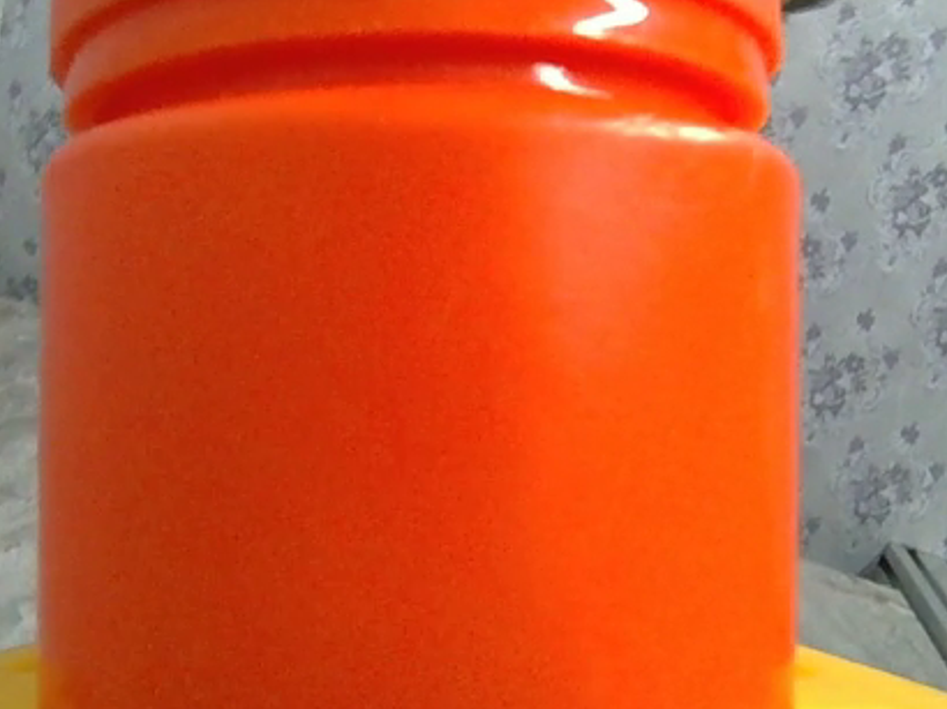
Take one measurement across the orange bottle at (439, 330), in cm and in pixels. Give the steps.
True span: about 4.9 cm
Edge pixels: (47, 330), (795, 330)
Apparent span = 795 - 47 = 748 px
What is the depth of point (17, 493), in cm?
41.7
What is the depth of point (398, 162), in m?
0.048
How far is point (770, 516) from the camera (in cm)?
5.8
